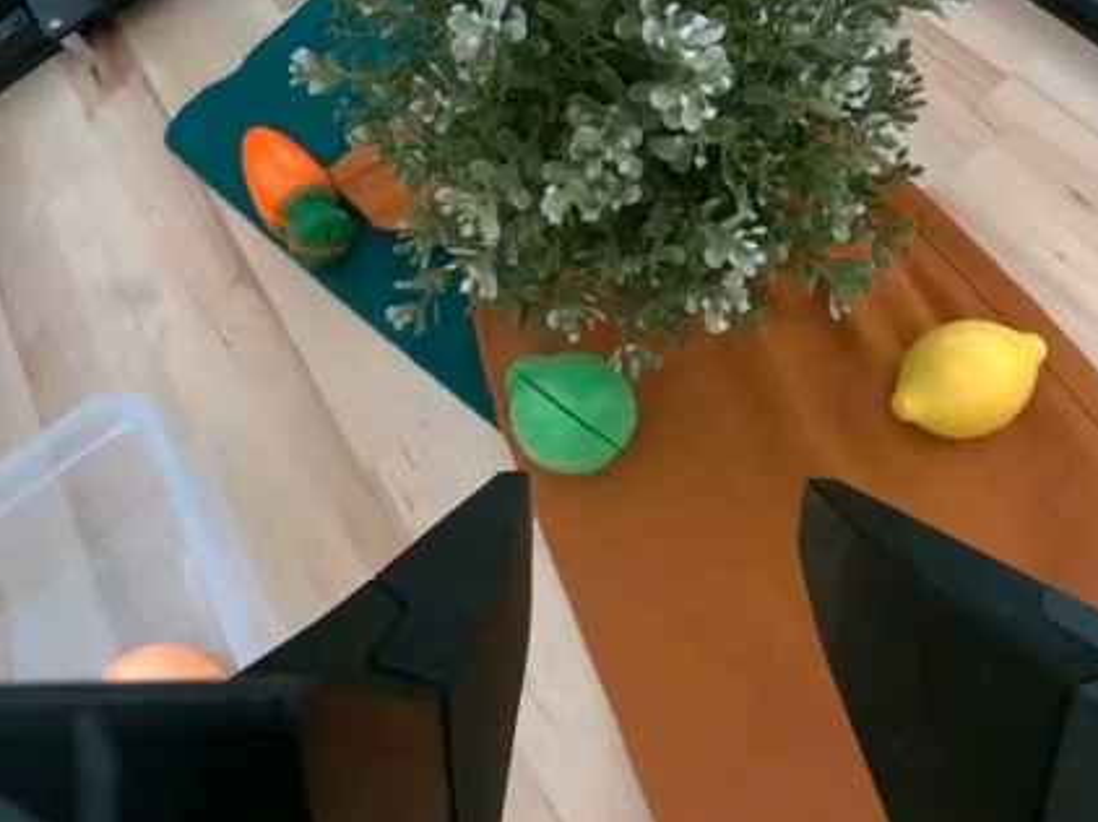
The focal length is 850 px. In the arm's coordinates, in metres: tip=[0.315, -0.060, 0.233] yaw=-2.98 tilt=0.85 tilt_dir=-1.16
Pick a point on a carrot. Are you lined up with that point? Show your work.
Carrot: at (292, 180)
Spot straight below the gripper: (767, 690)
Gap right in the picture ≈ -0.209 m
Gap up in the picture ≈ 0.242 m
Picture right, in the arm's axes = (cos(yaw), sin(yaw)) = (cos(-2.98), sin(-2.98)) = (-0.987, -0.161)
Picture up, in the arm's axes = (-sin(yaw), cos(yaw)) = (0.161, -0.987)
Move = gap right × picture right + gap up × picture up = -0.209 × (-0.987, -0.161) + 0.242 × (0.161, -0.987) = (0.245, -0.205) m
Target = tip + move = (0.315, -0.060) + (0.245, -0.205) = (0.560, -0.265) m
Distance to move = √(0.245² + (-0.205)²) = 0.319 m
Lined up (within 0.02 m)? 0.319 ≥ 0.02, so no
